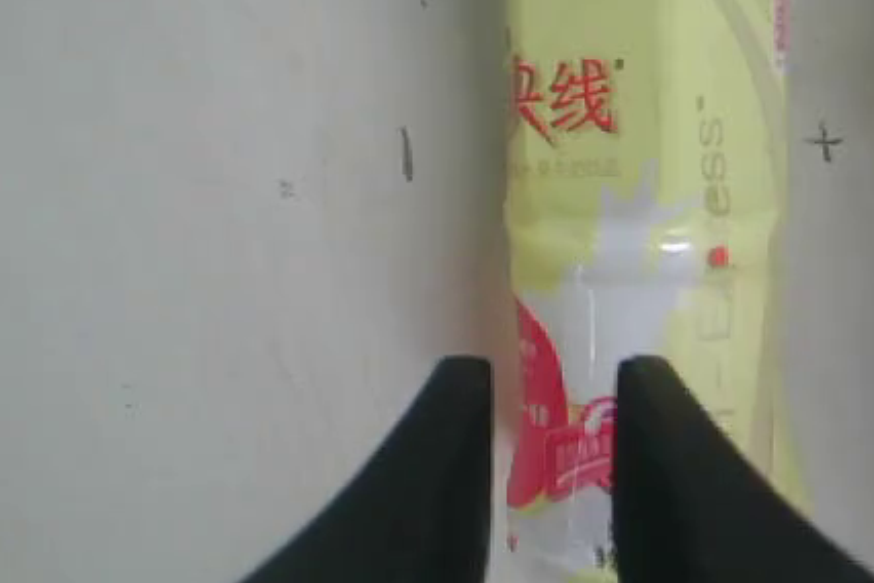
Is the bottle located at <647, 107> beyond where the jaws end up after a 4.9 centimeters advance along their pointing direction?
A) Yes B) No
A
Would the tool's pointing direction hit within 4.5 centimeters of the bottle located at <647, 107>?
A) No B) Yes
B
